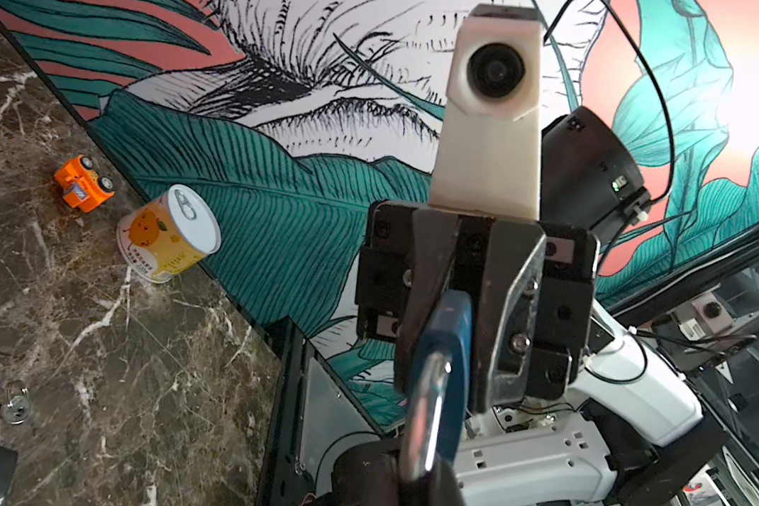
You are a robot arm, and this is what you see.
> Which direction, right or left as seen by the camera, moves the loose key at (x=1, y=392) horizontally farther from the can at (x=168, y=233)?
left
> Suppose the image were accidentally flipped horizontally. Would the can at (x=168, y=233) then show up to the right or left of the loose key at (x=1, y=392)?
left
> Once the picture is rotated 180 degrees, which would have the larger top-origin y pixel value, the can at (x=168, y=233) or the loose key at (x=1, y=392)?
the can
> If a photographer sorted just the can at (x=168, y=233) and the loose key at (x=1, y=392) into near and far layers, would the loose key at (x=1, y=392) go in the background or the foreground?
the foreground
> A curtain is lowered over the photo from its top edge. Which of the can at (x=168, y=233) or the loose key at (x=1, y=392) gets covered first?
the can
